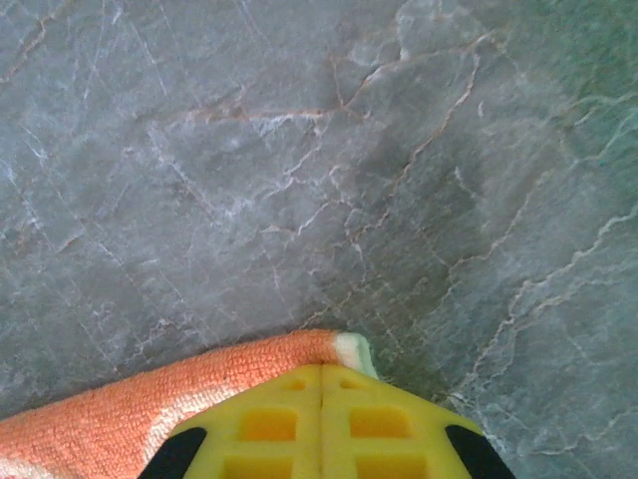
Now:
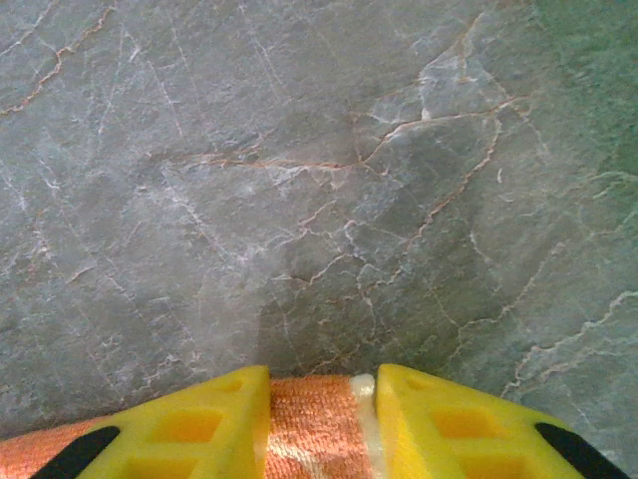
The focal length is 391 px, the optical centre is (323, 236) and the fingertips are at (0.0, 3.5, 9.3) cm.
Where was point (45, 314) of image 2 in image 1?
[36, 287]
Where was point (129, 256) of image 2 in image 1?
[118, 220]
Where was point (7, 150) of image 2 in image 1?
out of view
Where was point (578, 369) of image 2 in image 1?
[572, 301]
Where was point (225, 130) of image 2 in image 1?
[209, 85]
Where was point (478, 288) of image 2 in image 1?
[466, 226]
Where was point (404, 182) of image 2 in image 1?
[386, 123]
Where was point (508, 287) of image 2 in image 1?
[497, 222]
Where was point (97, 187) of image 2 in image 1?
[84, 152]
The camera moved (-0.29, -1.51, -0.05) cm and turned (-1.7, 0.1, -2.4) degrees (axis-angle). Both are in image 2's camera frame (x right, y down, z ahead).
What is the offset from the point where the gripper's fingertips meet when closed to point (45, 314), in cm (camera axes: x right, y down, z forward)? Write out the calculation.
Same point in image 1: (36, 287)
Lens distortion: small
Without the rotation = (36, 287) rotated by (1.7, -0.1, 2.4) degrees = (34, 263)
Parallax in y = 263 − 314 = -51 px
Pixels from centre = 263 − 236 = 27 px
Depth = (focal length × move down − pixels from centre × move ahead) ÷ parallax = (391 × (-1.51) − 27 × (-0.05)) ÷ (-51) = (-590.41 − (-1.35)) ÷ (-51) = -589.06 ÷ (-51) = 11.6 cm
Right of the camera = (x − centre x) × depth ÷ focal length = (45 − 323) × 11.6 ÷ 391 = -8.2 cm
Down from the camera = (y − centre y) × depth ÷ focal length = (314 − 236) × 11.6 ÷ 391 = 2.3 cm
From the fingertips = (right, down, depth) − fingertips = (-8.2, 2.3, 11.6) − (0.0, 3.5, 9.3) = (-8.2, -1.2, 2.3) cm
Between the fingers? no
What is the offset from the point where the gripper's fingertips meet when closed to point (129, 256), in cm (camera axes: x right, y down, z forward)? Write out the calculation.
Same point in image 1: (118, 220)
Lens distortion: small
Without the rotation = (118, 220) rotated by (1.7, -0.1, 2.4) degrees = (118, 200)
Parallax in y = 200 − 256 = -56 px
Pixels from centre = 200 − 236 = -36 px
Depth = (focal length × move down − pixels from centre × move ahead) ÷ parallax = (391 × (-1.51) − (-36) × (-0.05)) ÷ (-56) = (-590.41 − 1.8) ÷ (-56) = -592.21 ÷ (-56) = 10.6 cm
Right of the camera = (x − centre x) × depth ÷ focal length = (129 − 323) × 10.6 ÷ 391 = -5.3 cm
Down from the camera = (y − centre y) × depth ÷ focal length = (256 − 236) × 10.6 ÷ 391 = 0.5 cm
From the fingertips = (right, down, depth) − fingertips = (-5.3, 0.5, 10.6) − (0.0, 3.5, 9.3) = (-5.3, -3.0, 1.3) cm
Between the fingers? no
